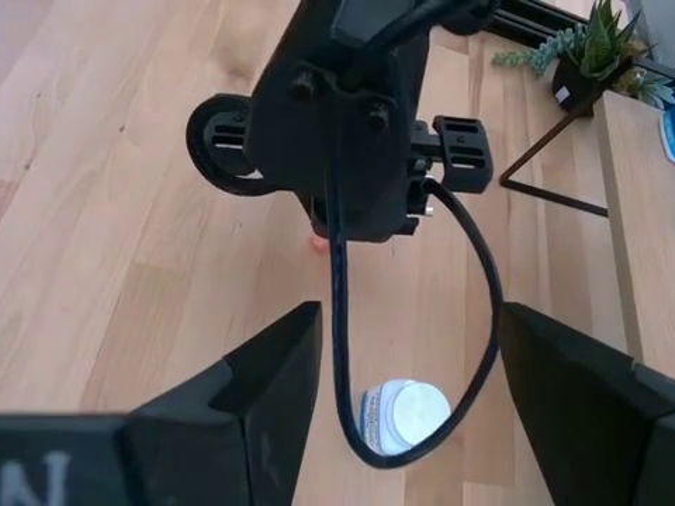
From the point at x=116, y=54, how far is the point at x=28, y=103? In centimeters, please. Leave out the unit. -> 8.9
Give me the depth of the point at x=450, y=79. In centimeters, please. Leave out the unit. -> 53.0
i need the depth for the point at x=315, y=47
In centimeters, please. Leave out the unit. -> 13.9
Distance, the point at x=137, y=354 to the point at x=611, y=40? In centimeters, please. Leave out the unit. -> 54.6
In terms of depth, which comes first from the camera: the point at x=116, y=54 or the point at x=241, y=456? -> point at x=241, y=456
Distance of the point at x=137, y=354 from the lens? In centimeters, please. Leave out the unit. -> 33.1
